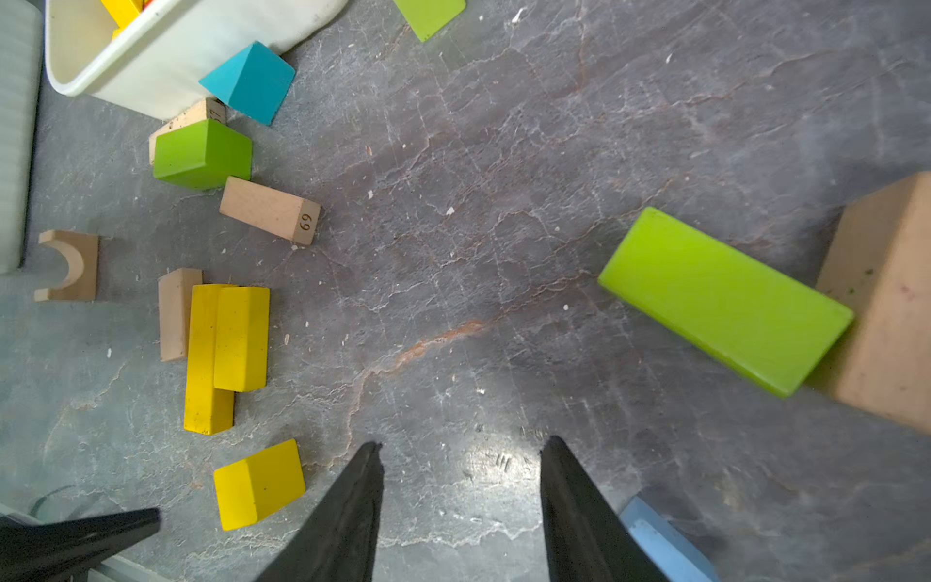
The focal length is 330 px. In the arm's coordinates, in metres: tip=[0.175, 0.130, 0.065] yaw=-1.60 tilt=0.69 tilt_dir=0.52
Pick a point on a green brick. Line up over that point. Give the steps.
Green brick: at (745, 312)
Going straight down, the gripper lands at: (510, 415)
Error right in the picture: about 0.079 m
Error up in the picture: about 0.043 m
Picture right, in the arm's axes = (cos(yaw), sin(yaw)) = (cos(-1.60), sin(-1.60)) = (-0.029, -1.000)
Picture up, in the arm's axes = (-sin(yaw), cos(yaw)) = (1.000, -0.029)
Move = error right * picture right + error up * picture up = 0.079 * (-0.029, -1.000) + 0.043 * (1.000, -0.029) = (0.041, -0.080) m
Goal = tip + move = (0.175, 0.130) + (0.041, -0.080) = (0.216, 0.050) m
Length of the move = sqrt(0.041^2 + (-0.080)^2) = 0.090 m
Already lined up (within 0.02 m)? 0.090 >= 0.02, so no
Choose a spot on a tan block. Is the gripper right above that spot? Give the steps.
Tan block: at (279, 213)
Going straight down, the gripper lands at: (510, 415)
Error right in the picture: about -0.137 m
Error up in the picture: about 0.099 m
Picture right, in the arm's axes = (cos(yaw), sin(yaw)) = (cos(-1.60), sin(-1.60)) = (-0.029, -1.000)
Picture up, in the arm's axes = (-sin(yaw), cos(yaw)) = (1.000, -0.029)
Move = error right * picture right + error up * picture up = -0.137 * (-0.029, -1.000) + 0.099 * (1.000, -0.029) = (0.103, 0.134) m
Goal = tip + move = (0.175, 0.130) + (0.103, 0.134) = (0.278, 0.264) m
Length of the move = sqrt(0.103^2 + 0.134^2) = 0.169 m
Lined up (within 0.02 m)? 0.169 >= 0.02, so no
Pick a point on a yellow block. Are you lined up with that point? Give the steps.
Yellow block: at (260, 483)
Going straight down, the gripper lands at: (510, 415)
Error right in the picture: about -0.128 m
Error up in the picture: about -0.041 m
Picture right, in the arm's axes = (cos(yaw), sin(yaw)) = (cos(-1.60), sin(-1.60)) = (-0.029, -1.000)
Picture up, in the arm's axes = (-sin(yaw), cos(yaw)) = (1.000, -0.029)
Move = error right * picture right + error up * picture up = -0.128 * (-0.029, -1.000) + (-0.041) * (1.000, -0.029) = (-0.037, 0.129) m
Goal = tip + move = (0.175, 0.130) + (-0.037, 0.129) = (0.138, 0.259) m
Length of the move = sqrt((-0.037)^2 + 0.129^2) = 0.134 m
Lined up (within 0.02 m)? 0.134 >= 0.02, so no
